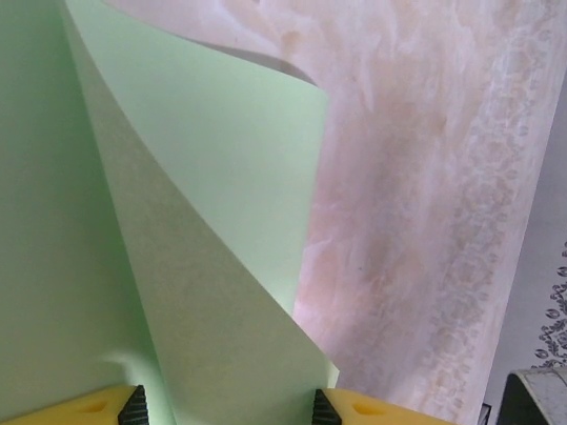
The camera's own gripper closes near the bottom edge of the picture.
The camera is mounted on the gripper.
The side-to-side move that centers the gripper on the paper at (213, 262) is 0.4 cm to the left.
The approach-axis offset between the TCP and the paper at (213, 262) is 0.7 cm.
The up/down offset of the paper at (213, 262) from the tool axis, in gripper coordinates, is 3.3 cm up.
